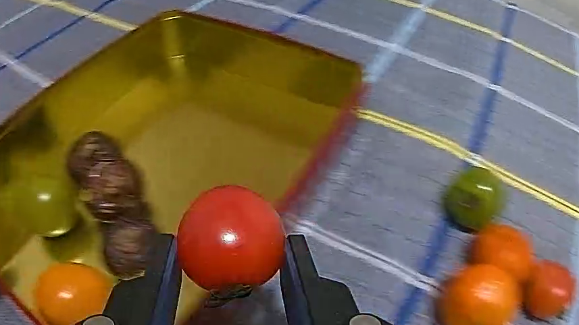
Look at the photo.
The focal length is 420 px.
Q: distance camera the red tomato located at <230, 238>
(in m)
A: Roughly 0.104 meters
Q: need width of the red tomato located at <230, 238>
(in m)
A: Roughly 0.029 meters
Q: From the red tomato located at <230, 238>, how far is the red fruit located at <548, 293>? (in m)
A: Roughly 0.185 meters
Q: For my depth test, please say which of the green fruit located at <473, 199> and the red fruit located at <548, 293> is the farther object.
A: The green fruit
